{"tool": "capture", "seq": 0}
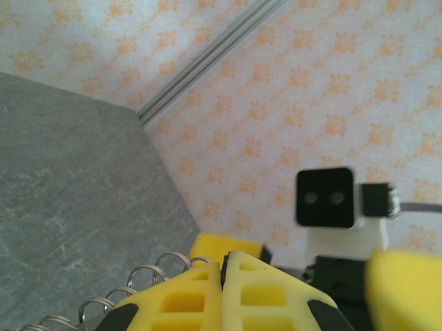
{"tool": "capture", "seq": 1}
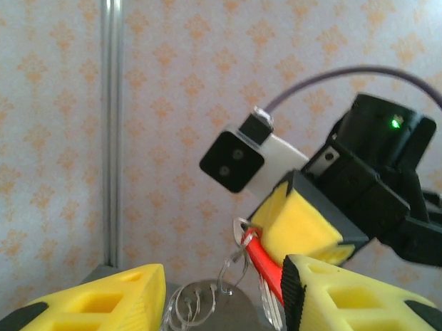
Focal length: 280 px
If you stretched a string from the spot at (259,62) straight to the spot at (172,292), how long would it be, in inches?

24.1 inches

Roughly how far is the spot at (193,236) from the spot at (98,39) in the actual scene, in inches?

21.1 inches

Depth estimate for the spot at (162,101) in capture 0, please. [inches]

31.2 inches

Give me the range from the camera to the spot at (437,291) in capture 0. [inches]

3.2 inches

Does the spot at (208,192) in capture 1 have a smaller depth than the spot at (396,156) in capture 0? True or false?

false

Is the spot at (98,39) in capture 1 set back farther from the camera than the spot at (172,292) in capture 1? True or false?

false

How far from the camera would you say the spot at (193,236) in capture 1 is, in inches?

30.1 inches

